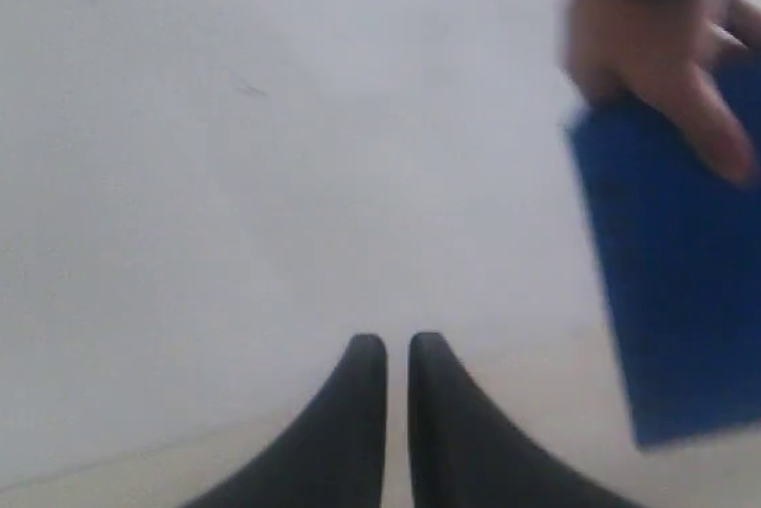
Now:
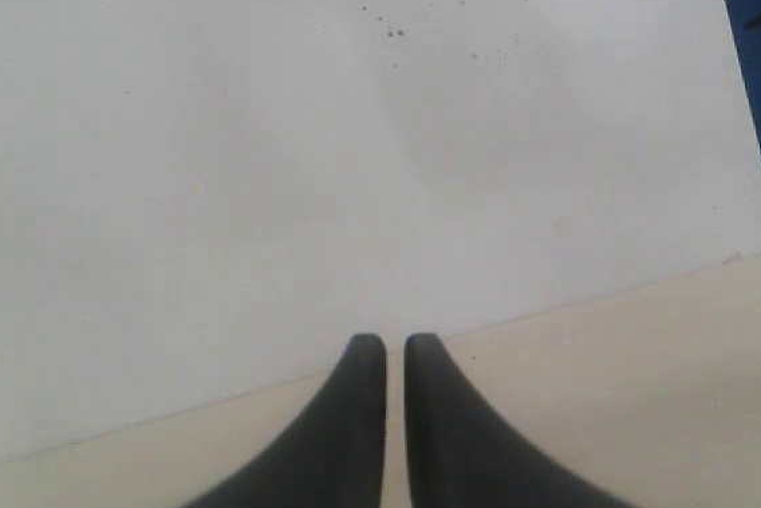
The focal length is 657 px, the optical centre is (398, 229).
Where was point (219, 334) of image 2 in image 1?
[26, 397]
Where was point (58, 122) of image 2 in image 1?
out of view
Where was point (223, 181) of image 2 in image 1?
[34, 234]
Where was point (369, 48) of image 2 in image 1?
[211, 101]
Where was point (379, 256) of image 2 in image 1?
[216, 312]
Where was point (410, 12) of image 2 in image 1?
[258, 67]
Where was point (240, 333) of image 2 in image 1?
[52, 394]
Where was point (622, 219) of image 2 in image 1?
[459, 275]
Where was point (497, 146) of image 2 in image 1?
[344, 205]
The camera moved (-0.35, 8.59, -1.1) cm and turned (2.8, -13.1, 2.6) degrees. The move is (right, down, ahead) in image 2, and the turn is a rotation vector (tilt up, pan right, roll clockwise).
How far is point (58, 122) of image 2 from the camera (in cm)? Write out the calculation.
Same point in image 1: out of view, so can't triangulate
Depth by eye ≈ 57.2 cm
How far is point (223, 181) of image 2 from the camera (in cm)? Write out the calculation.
Same point in image 1: (34, 234)
Lens distortion: small
Without the rotation = (34, 234) rotated by (-2.8, 13.1, -2.6) degrees = (212, 276)
Disparity in y = 276 − 181 = 95 px
Pixels from centre = 276 − 229 = 47 px
Depth = (focal length × move down − pixels from centre × move ahead) / disparity = (657 × 8.59 − 47 × (-1.1)) / 95 = (5643.63 − (-51.7)) / 95 = 5695.33 / 95 = 60.0 cm
